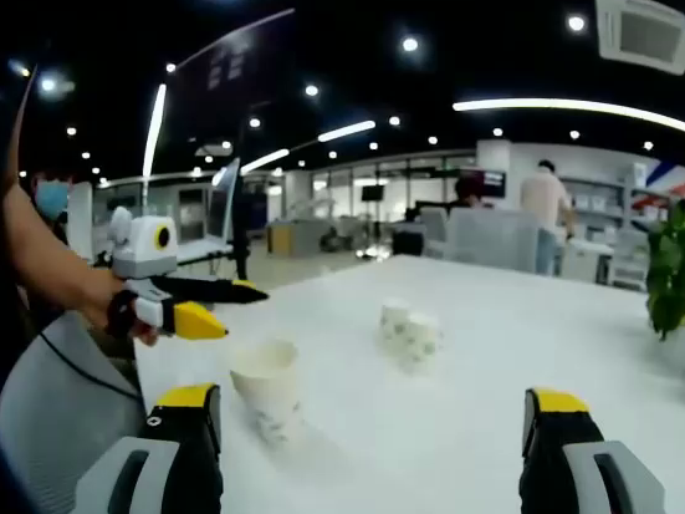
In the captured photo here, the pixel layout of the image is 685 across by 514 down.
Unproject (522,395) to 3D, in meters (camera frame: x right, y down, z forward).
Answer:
(0.240, 0.185, 0.257)

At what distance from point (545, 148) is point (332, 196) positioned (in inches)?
184.97

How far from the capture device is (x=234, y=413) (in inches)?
10.65

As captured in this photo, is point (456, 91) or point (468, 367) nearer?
point (468, 367)

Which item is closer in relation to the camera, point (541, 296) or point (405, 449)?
point (405, 449)

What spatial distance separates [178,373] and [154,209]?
21.514 feet

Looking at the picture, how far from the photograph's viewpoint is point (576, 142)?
3050 mm

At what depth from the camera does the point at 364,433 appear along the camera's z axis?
242 millimetres

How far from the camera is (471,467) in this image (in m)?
0.170

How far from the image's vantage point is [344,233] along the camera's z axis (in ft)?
20.280

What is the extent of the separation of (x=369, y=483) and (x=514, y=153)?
5.555 m

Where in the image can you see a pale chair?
(65, 407)

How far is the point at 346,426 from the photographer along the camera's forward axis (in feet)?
0.837

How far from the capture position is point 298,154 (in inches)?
229.27

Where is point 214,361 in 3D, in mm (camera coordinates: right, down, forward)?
(-226, 175, 392)

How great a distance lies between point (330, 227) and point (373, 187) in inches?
64.18

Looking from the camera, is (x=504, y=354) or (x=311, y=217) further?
(x=311, y=217)

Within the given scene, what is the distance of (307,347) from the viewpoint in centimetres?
44.7
